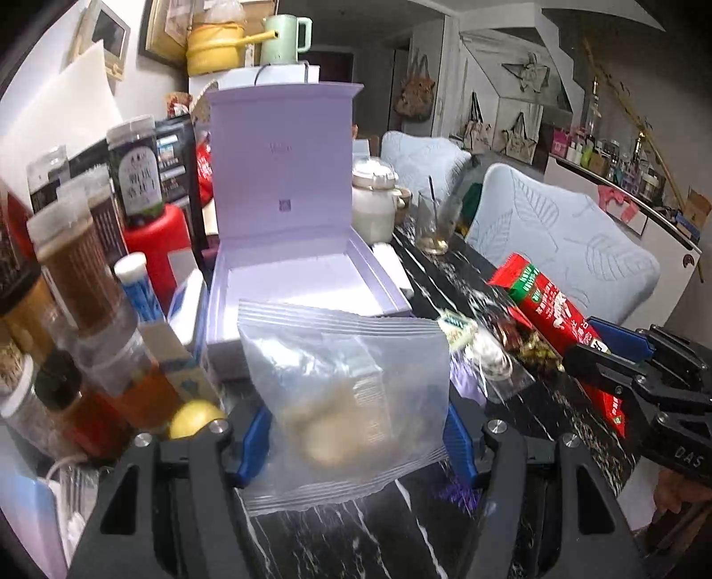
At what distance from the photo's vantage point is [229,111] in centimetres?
29.7

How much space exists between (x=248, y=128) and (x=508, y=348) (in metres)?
0.477

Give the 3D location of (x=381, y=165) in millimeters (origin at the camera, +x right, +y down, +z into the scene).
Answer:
(45, -232, 427)

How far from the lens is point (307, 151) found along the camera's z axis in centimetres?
36.5

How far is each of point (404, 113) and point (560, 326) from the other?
2434mm

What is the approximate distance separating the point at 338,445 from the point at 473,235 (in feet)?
1.981

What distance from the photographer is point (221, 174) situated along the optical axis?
0.339 metres

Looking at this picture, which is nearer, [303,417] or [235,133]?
[303,417]

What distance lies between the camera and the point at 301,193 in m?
0.394

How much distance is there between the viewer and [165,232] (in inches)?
9.20

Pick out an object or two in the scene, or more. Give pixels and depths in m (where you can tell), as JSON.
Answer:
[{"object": "table", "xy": [356, 539]}, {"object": "bag", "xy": [344, 397], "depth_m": 0.084}, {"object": "box", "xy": [293, 272], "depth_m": 0.422}]

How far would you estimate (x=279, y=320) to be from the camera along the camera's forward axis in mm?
88

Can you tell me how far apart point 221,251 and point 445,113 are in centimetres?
197.2

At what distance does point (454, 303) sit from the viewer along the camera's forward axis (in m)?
0.395

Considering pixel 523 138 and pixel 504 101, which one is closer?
pixel 504 101

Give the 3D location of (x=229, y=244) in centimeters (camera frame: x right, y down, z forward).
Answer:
(-19.6, -8.9, 39.1)

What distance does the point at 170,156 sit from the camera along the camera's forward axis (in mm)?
281

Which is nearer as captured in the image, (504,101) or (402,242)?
(402,242)
